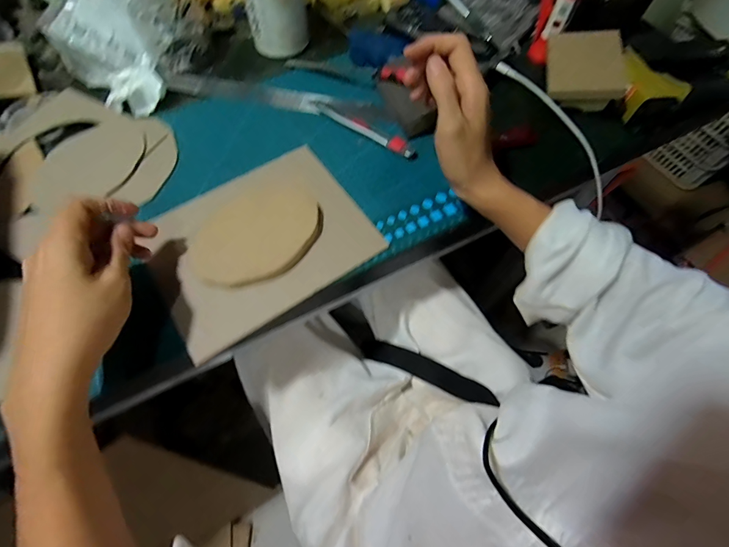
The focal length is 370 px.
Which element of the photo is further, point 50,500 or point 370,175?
point 370,175

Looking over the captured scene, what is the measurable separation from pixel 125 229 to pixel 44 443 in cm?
16.0

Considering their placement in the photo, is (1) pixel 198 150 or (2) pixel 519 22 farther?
(2) pixel 519 22

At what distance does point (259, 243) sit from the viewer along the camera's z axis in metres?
0.359

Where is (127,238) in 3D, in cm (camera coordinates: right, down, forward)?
(-19.2, -2.9, 29.9)

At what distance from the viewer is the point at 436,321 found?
1.529ft

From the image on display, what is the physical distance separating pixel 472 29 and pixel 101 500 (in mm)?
635

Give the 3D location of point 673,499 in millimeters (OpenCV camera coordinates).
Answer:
(158, 115, 188)

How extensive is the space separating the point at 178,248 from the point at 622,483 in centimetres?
39.3

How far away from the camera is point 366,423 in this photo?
1.440 feet

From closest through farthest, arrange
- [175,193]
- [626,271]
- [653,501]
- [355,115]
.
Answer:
[653,501], [626,271], [175,193], [355,115]

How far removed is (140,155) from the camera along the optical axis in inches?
16.06

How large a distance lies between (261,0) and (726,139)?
129.5 cm

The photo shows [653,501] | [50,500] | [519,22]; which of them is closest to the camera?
[653,501]

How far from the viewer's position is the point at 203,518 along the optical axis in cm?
82.1

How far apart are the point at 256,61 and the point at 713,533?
0.598m

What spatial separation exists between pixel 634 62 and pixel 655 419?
42.6cm

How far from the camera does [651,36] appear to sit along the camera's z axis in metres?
0.494

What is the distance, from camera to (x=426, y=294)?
473mm

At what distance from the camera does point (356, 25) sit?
500mm

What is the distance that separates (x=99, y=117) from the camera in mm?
424

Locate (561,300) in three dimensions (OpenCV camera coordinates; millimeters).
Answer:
(186, 26, 347)
